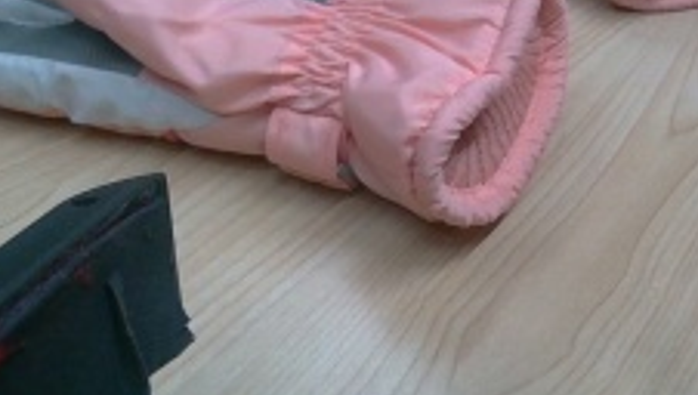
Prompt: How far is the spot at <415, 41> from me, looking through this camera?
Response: 7 inches

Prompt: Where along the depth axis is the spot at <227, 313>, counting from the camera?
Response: 6 inches

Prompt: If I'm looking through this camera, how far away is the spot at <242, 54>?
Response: 7 inches

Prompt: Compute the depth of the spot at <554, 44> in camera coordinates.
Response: 7 inches

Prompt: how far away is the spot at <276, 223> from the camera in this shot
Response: 7 inches

